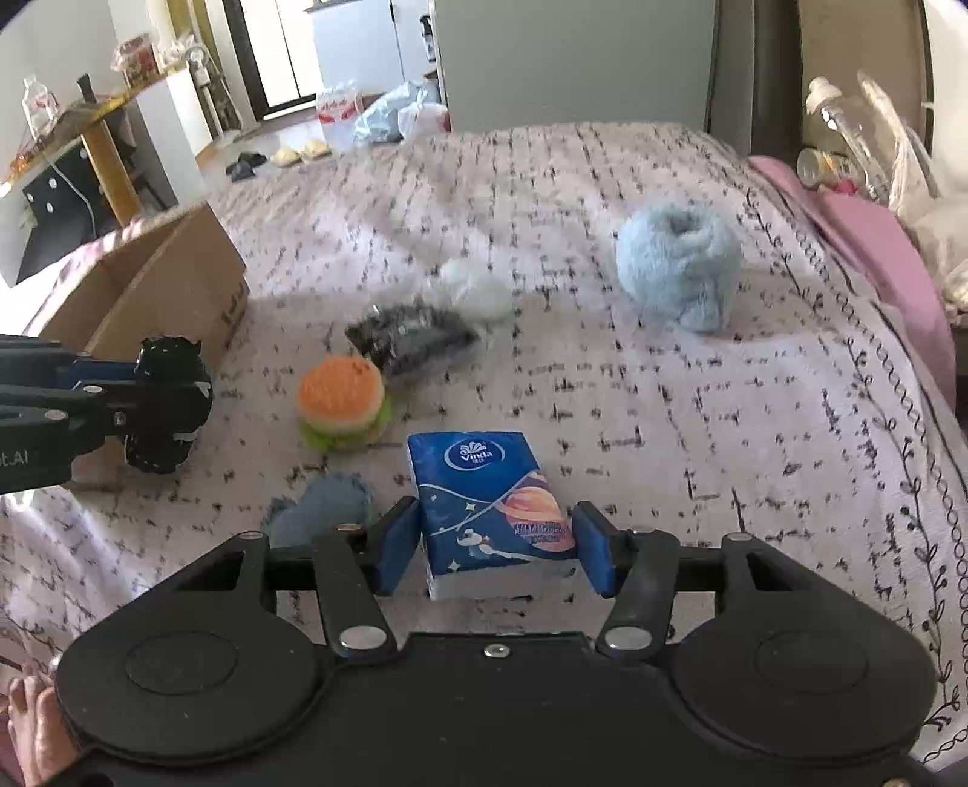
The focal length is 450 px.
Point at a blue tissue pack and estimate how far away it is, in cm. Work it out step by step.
Location: (495, 525)
Edge pixels: (422, 522), (556, 502)
Size in the image = √((556 − 422)² + (522 − 502)²) = 135 px
True size ≈ 4.3 cm
Depth = focal length × true size ÷ size in the image = 450 × 4.3 ÷ 135 = 14.3 cm
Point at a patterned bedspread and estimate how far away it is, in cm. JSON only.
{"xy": [801, 430], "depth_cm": 22.6}
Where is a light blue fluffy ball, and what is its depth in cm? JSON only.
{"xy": [680, 258], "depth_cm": 26.0}
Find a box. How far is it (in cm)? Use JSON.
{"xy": [173, 274], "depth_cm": 24.3}
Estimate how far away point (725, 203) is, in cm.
37.9
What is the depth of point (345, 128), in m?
2.016
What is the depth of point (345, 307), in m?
0.332
